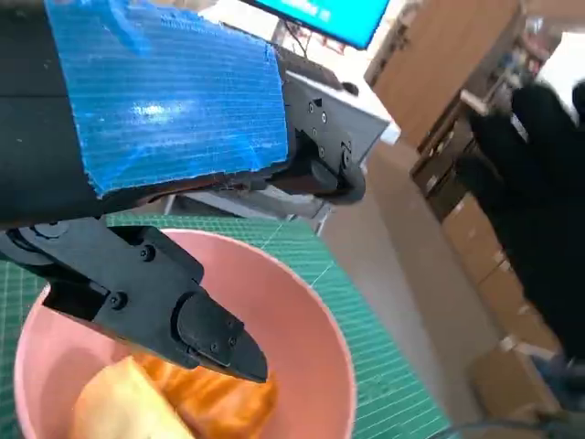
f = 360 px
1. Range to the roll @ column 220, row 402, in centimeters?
23.5 centimeters
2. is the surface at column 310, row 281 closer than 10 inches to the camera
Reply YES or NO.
NO
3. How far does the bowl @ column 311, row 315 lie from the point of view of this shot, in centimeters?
29.2 centimeters
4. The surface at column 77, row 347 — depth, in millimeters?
202 millimeters
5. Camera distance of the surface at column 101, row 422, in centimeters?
16.9 centimeters
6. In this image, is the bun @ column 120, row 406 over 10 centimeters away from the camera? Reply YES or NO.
YES
